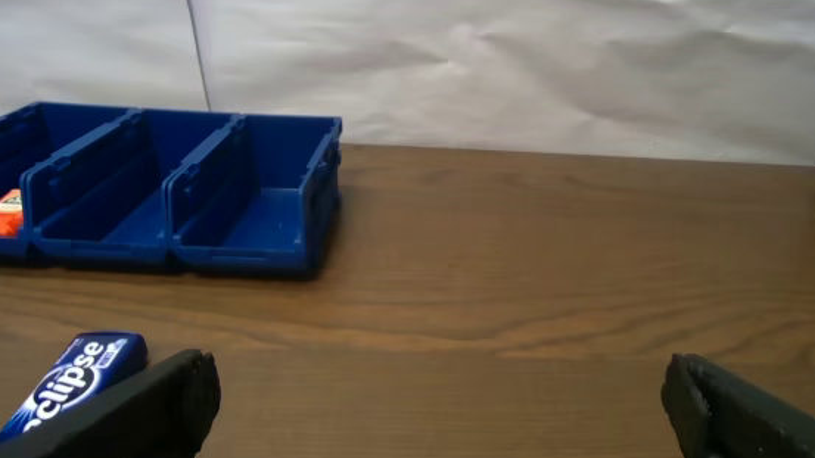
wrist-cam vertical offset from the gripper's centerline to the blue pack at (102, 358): 5 inches down.
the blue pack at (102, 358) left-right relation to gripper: Left.
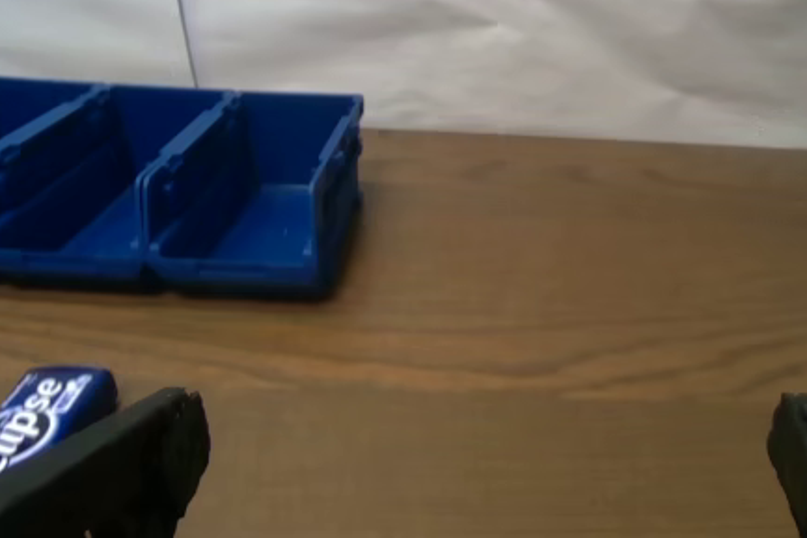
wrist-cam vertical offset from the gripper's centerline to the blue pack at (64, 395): 5 inches down.
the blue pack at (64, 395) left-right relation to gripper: Left.
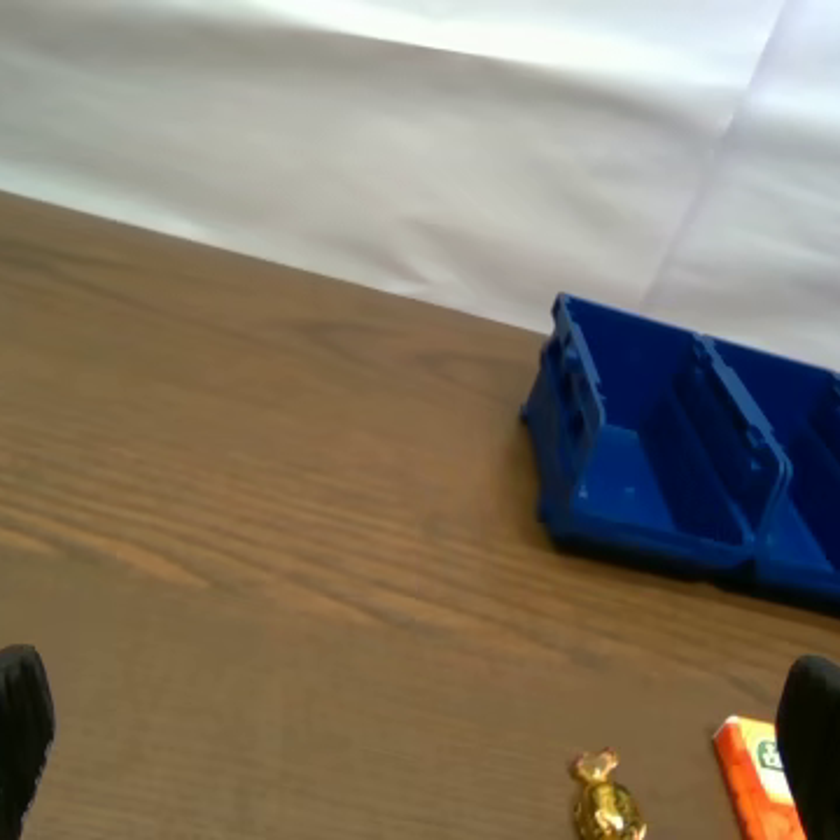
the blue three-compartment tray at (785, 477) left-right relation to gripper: Right.
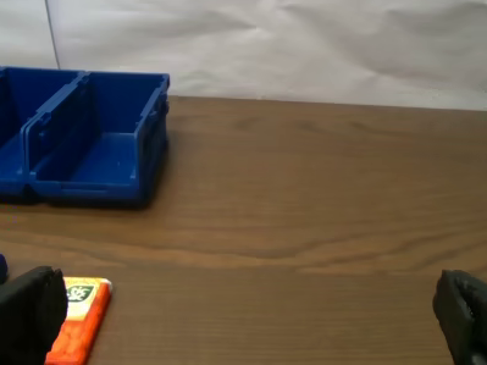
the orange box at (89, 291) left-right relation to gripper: Left.
